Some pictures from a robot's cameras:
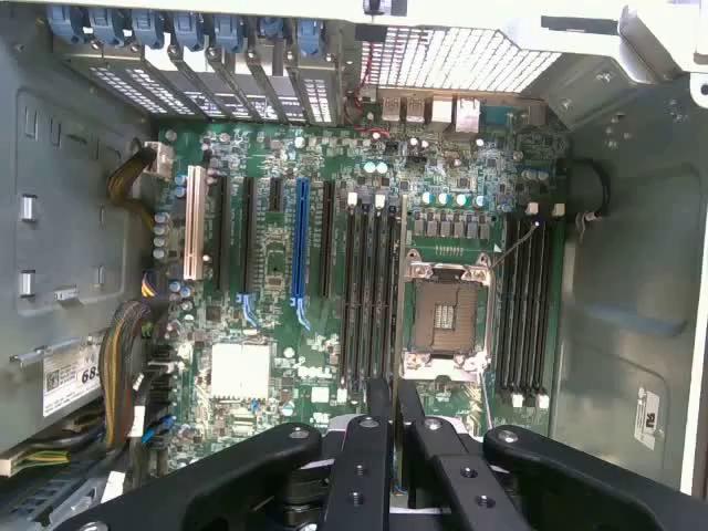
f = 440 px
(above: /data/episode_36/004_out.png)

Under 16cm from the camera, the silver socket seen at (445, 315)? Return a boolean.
False
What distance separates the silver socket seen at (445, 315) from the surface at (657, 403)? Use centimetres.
15cm.
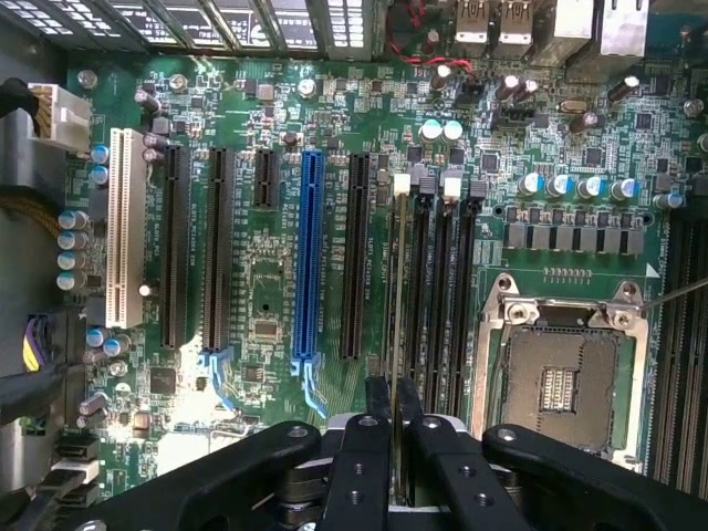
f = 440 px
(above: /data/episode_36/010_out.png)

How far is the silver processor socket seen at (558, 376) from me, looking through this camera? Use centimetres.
19cm.
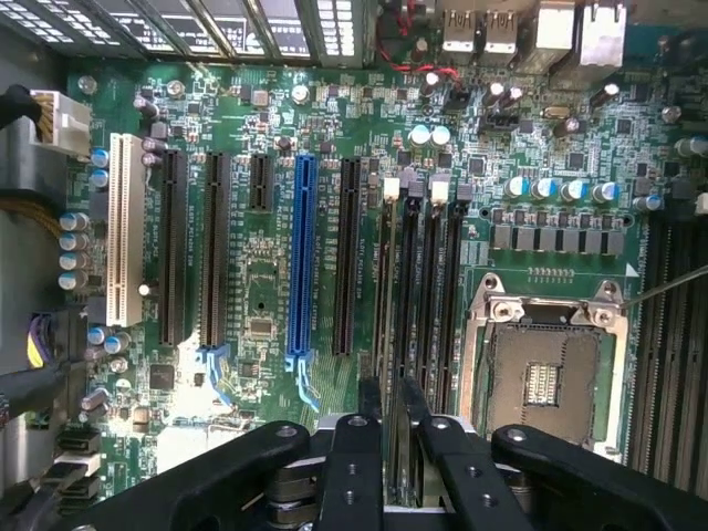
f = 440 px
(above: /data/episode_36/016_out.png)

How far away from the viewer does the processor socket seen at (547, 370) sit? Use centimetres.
20cm.
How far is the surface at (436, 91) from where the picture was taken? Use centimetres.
20cm.
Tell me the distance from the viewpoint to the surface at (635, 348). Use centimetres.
20cm.
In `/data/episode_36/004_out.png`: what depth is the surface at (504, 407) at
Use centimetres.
34cm.
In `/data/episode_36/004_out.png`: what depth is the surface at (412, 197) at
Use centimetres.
34cm.
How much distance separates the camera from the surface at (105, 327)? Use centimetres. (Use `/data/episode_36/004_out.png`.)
29cm.
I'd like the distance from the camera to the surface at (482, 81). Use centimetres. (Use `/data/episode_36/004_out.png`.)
28cm.
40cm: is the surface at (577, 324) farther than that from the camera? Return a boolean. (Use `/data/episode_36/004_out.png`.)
False
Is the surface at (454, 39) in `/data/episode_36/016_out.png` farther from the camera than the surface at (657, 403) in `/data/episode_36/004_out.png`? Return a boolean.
False
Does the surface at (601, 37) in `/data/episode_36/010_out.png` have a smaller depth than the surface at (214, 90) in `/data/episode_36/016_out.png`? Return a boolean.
True
